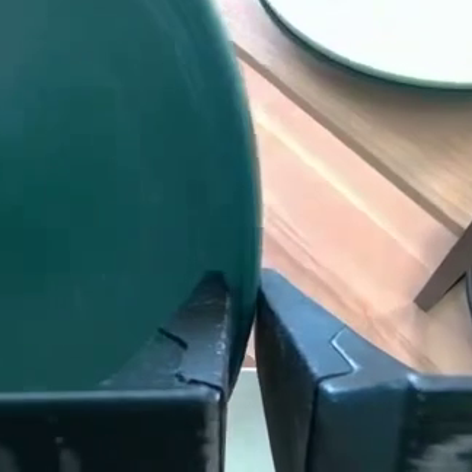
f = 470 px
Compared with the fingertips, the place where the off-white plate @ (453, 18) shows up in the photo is higher.
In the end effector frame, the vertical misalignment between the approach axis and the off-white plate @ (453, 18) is 63mm up.
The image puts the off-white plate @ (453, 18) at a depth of 222mm.
